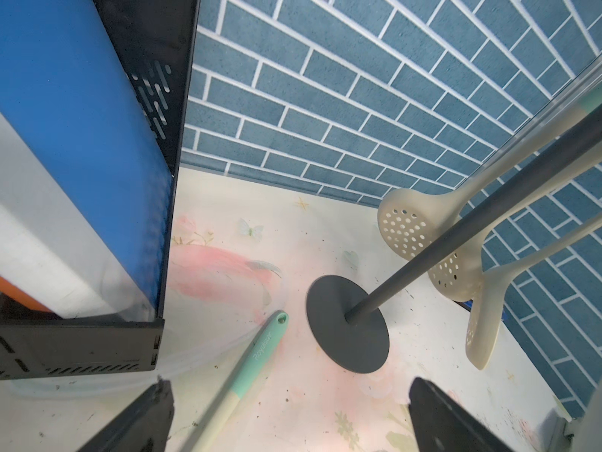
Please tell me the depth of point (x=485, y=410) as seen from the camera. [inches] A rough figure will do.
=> approximately 15 in
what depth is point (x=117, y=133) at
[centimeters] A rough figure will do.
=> approximately 22 cm
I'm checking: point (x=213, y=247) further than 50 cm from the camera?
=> nope
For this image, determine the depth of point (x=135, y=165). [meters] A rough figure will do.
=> approximately 0.25 m
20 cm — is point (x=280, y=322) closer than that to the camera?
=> nope
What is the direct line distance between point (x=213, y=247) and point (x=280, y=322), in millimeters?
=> approximately 130 mm
